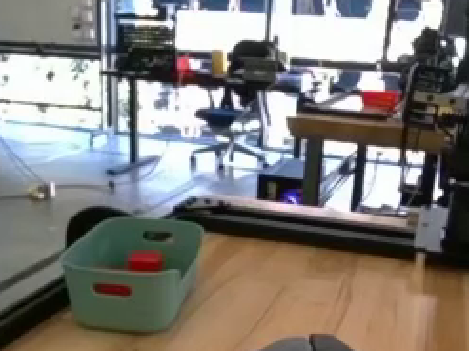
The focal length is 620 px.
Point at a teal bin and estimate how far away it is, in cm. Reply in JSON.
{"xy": [124, 300], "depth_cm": 51.4}
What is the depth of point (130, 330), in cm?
52.8
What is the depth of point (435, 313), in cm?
60.4
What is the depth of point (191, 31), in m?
4.71
